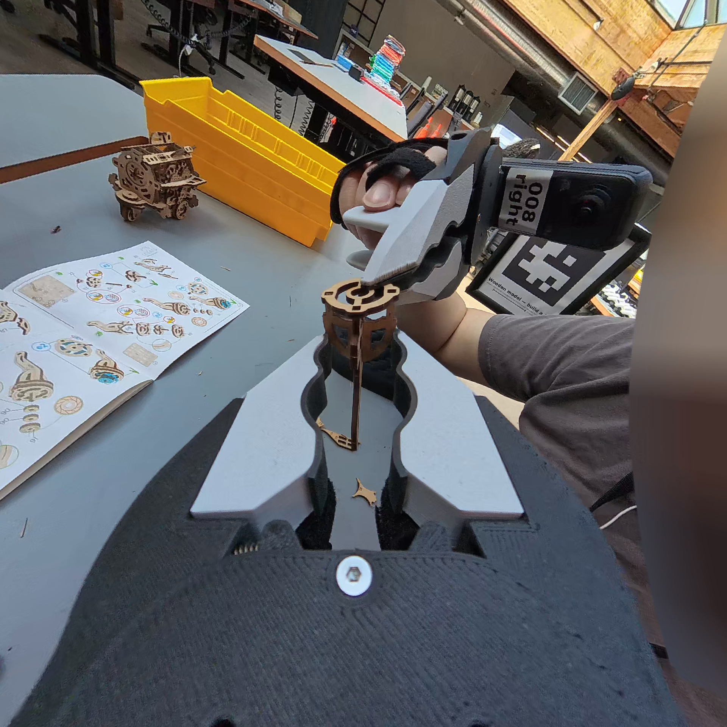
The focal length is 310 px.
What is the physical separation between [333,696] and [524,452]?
2.40 inches

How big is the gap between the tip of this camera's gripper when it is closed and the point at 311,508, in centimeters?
9.2

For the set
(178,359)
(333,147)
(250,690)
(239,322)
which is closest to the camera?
(250,690)

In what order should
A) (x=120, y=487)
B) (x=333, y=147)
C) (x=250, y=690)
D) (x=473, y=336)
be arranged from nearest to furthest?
(x=250, y=690)
(x=120, y=487)
(x=473, y=336)
(x=333, y=147)

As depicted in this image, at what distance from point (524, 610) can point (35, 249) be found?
0.445 m

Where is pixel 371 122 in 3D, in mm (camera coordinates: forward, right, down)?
(1416, 38, -1119)

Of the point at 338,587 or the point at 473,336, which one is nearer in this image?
the point at 338,587

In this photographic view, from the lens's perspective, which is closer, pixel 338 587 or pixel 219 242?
pixel 338 587

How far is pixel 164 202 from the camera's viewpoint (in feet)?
1.262

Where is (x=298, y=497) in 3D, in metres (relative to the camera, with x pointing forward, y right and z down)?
(0.070, -0.015, 0.031)

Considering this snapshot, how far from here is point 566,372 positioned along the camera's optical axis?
1.049ft

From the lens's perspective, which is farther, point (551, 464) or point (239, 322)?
point (239, 322)

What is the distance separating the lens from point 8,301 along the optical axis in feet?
0.792

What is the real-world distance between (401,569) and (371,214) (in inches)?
6.27

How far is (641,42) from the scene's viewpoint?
498.3cm

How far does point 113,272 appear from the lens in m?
0.313

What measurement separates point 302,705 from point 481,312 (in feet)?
1.501

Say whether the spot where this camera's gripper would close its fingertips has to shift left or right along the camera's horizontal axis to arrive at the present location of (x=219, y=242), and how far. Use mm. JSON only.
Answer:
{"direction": "left", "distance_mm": 206}

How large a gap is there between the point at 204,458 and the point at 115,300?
30.6cm

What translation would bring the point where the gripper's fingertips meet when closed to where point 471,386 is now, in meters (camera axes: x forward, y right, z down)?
(0.504, 0.233, 0.065)

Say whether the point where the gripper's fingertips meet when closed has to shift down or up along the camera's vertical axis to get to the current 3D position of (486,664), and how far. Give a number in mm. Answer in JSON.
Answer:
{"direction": "down", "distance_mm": 55}

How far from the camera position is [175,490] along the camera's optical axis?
6.8cm

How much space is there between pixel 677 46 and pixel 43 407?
833.9 centimetres

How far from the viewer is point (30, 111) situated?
416 mm

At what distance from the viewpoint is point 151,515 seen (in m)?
0.063

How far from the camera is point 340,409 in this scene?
0.353 m

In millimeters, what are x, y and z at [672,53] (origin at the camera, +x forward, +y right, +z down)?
(4704, 4768, -4786)
